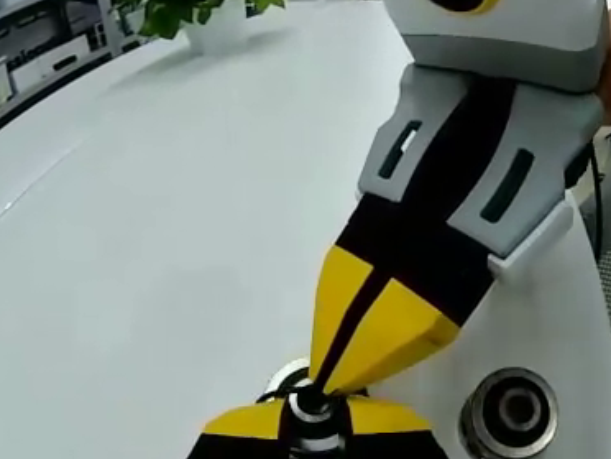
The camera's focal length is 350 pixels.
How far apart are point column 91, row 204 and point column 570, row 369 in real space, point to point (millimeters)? 377
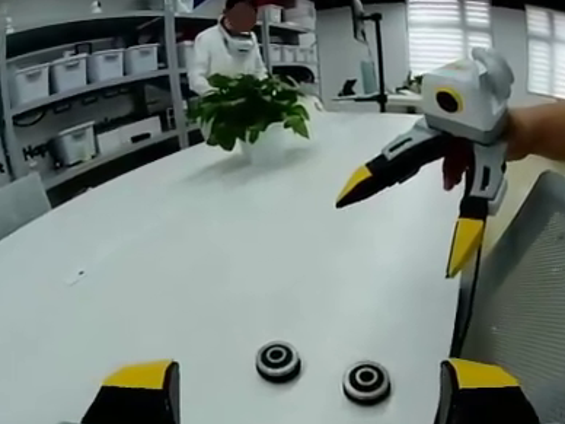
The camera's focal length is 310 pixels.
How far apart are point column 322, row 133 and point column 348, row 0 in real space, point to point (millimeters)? 4946
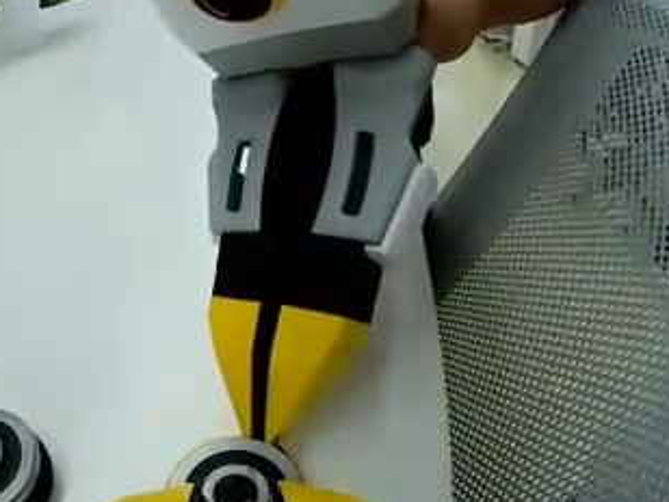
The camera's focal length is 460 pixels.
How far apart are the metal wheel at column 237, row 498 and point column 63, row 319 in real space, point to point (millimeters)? 120
